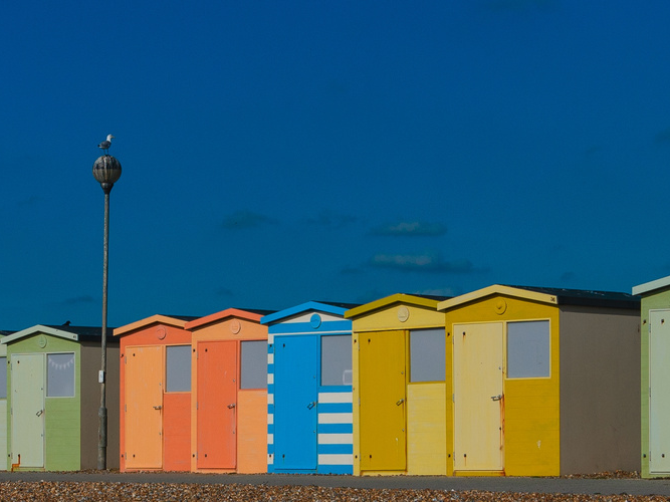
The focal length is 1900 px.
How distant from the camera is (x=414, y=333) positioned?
2284cm

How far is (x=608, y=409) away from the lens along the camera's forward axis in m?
21.9

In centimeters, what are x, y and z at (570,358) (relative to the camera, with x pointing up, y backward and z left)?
(-122, -2142, -265)

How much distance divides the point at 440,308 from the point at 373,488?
360 cm

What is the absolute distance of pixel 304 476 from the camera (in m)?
23.1

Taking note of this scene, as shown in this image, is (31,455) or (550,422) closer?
(550,422)

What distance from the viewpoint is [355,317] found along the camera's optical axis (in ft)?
76.2

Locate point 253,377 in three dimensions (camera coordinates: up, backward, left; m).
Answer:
(-1.63, -24.67, 1.05)

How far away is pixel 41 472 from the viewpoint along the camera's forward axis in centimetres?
2657

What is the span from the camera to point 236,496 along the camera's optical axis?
747 inches

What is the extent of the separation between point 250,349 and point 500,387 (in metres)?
4.23

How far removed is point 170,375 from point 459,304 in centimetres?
519

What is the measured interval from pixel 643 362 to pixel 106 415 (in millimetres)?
8280

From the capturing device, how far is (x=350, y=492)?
1874cm

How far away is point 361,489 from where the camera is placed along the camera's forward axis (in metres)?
19.2

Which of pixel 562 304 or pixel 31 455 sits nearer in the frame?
pixel 562 304

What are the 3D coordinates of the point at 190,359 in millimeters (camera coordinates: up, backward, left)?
(-1458, -25487, 1933)

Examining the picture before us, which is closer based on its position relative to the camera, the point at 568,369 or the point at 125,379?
the point at 568,369

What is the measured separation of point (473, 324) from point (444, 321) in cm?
48

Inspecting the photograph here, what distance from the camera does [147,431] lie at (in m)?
25.9

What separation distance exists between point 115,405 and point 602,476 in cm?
818
